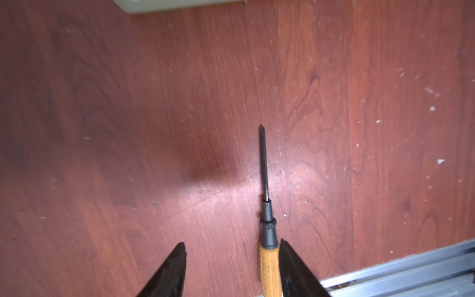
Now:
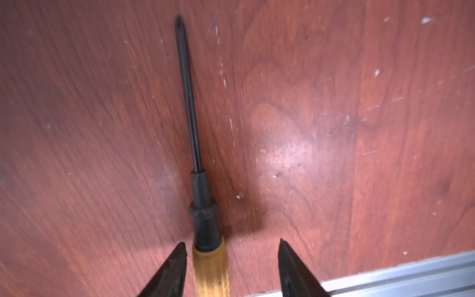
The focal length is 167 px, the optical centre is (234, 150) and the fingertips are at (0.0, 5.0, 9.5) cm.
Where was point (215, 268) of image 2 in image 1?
[275, 260]
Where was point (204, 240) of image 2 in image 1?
[269, 242]
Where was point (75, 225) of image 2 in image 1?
[187, 236]
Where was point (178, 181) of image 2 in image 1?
[251, 206]
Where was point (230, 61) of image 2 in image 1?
[284, 144]
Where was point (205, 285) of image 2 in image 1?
[270, 271]
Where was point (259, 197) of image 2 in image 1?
[297, 215]
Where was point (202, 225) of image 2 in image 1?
[268, 233]
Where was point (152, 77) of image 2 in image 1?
[245, 152]
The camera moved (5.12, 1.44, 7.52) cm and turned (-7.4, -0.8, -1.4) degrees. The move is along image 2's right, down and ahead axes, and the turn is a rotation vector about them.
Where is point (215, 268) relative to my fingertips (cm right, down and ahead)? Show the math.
In image 1: (275, 260)
Lens distortion: small
Without the rotation = (275, 260) rotated by (7.4, 0.8, 1.4) degrees = (272, 233)
Shift in x = 272 - 215 = 57 px
Pixels from centre = 272 - 234 = 38 px
Depth = (focal length * move right - pixels from centre * move ahead) / shift = (167 * 5.12 - 38 * 7.52) / 57 = (855.04 - 285.76) / 57 = 569.28 / 57 = 10.0 cm
Right of the camera ≈ -1.1 cm
Down from the camera ≈ 6.6 cm
From the fingertips = (right, down, depth) - fingertips = (-1.1, 6.6, 10.0) - (0.0, 5.0, 9.5) = (-1.1, 1.6, 0.5) cm
Between the fingers? maybe
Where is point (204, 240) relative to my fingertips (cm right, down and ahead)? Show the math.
In image 1: (269, 242)
Lens distortion: small
Without the rotation = (269, 242) rotated by (7.4, 0.8, 1.4) degrees = (267, 217)
Shift in x = 267 - 204 = 63 px
Pixels from centre = 267 - 234 = 33 px
Depth = (focal length * move right - pixels from centre * move ahead) / shift = (167 * 5.12 - 33 * 7.52) / 63 = (855.04 - 248.16) / 63 = 606.88 / 63 = 9.6 cm
Right of the camera ≈ -1.7 cm
Down from the camera ≈ 4.8 cm
From the fingertips = (right, down, depth) - fingertips = (-1.7, 4.8, 9.6) - (0.0, 5.0, 9.5) = (-1.7, -0.2, 0.1) cm
Between the fingers? yes
